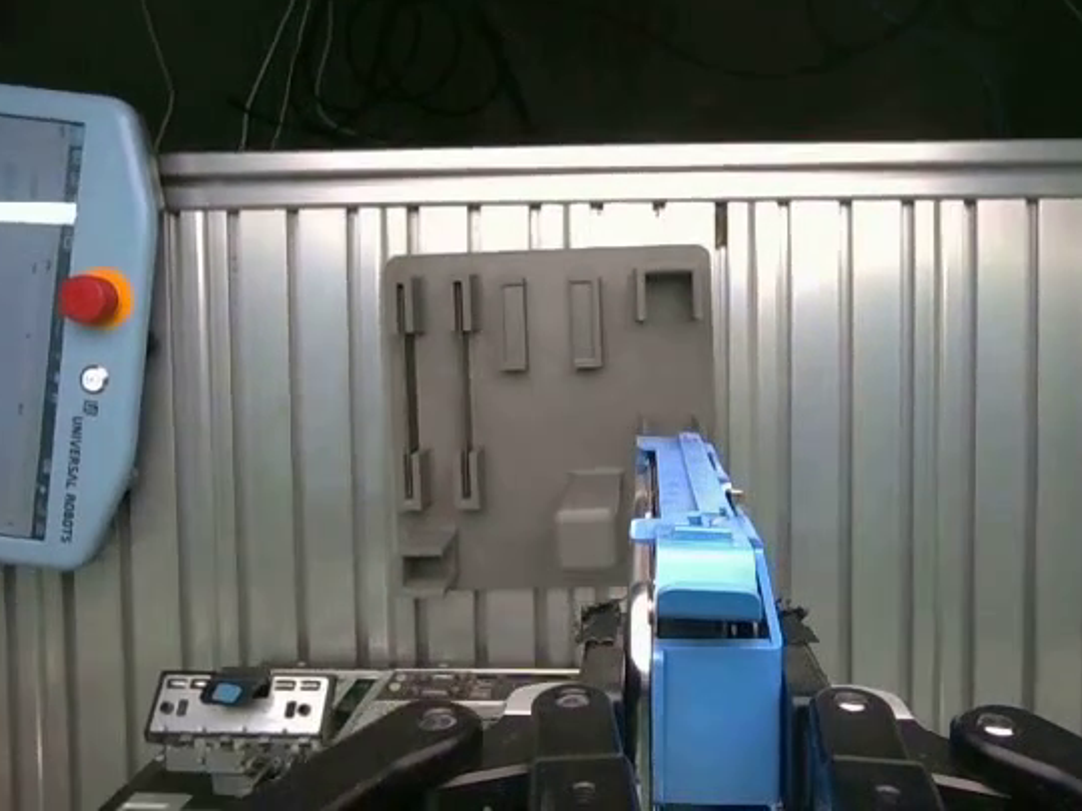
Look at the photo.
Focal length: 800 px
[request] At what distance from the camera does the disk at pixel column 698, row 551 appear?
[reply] 0.140 m.
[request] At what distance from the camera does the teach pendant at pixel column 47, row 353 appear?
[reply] 0.483 m.
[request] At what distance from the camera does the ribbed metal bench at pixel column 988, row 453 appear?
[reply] 0.507 m.
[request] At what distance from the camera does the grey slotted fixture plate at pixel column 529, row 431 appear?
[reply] 0.505 m.
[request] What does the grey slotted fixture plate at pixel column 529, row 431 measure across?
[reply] 0.204 m.
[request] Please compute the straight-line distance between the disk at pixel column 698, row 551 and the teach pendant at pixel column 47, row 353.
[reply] 0.506 m.
